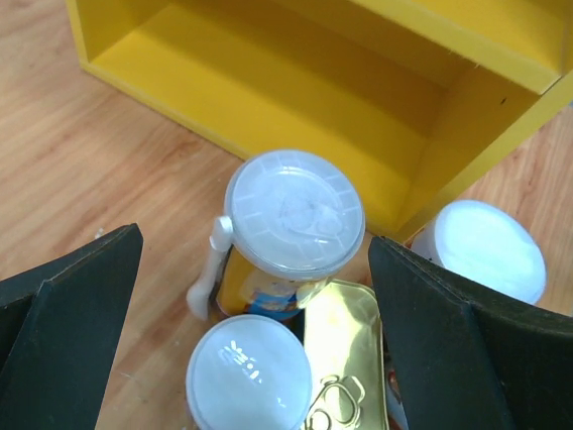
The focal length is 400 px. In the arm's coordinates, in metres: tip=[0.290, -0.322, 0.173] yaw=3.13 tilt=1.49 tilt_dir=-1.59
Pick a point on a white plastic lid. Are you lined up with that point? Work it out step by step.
White plastic lid: pixel (248, 382)
Spot straight below the gripper: (244, 268)
Error right in the picture ≈ 0.011 m
Error up in the picture ≈ -0.035 m
Picture right, in the arm's axes = (cos(yaw), sin(yaw)) = (cos(3.13), sin(3.13)) = (-1.000, 0.012)
Picture up, in the arm's axes = (-sin(yaw), cos(yaw)) = (-0.012, -1.000)
Move = error right · picture right + error up · picture up = 0.011 · (-1.000, 0.012) + (-0.035) · (-0.012, -1.000) = (-0.011, 0.035) m
Goal = tip + move = (0.290, -0.322) + (-0.011, 0.035) = (0.279, -0.287) m
Distance to move = √((-0.011)² + 0.035²) = 0.037 m
Lined up (within 0.02 m)? 0.037 ≥ 0.02, so no
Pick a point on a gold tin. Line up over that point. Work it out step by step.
Gold tin: pixel (343, 328)
Spot straight below the gripper: (244, 268)
Error right in the picture ≈ 0.075 m
Error up in the picture ≈ 0.004 m
Picture right, in the arm's axes = (cos(yaw), sin(yaw)) = (cos(3.13), sin(3.13)) = (-1.000, 0.012)
Picture up, in the arm's axes = (-sin(yaw), cos(yaw)) = (-0.012, -1.000)
Move = error right · picture right + error up · picture up = 0.075 · (-1.000, 0.012) + 0.004 · (-0.012, -1.000) = (-0.075, -0.003) m
Goal = tip + move = (0.290, -0.322) + (-0.075, -0.003) = (0.215, -0.325) m
Distance to move = √((-0.075)² + (-0.003)²) = 0.075 m
Lined up before the move (within 0.02 m)? 0.075 ≥ 0.02, so no
